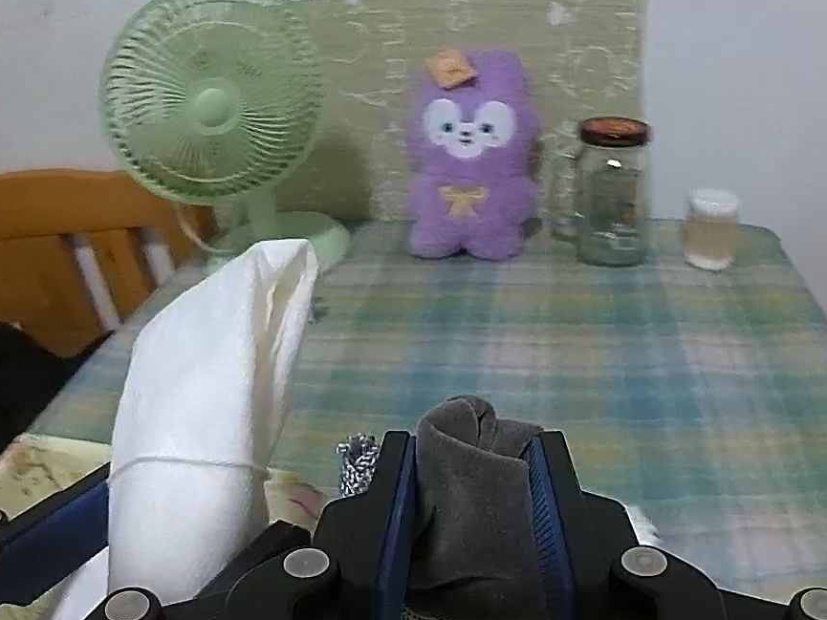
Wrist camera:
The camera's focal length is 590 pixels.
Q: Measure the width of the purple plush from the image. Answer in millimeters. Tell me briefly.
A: 123 mm or so.
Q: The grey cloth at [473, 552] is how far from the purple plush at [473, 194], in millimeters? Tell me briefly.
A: About 503 mm.
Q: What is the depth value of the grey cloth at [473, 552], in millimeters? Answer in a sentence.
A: That's 111 mm.
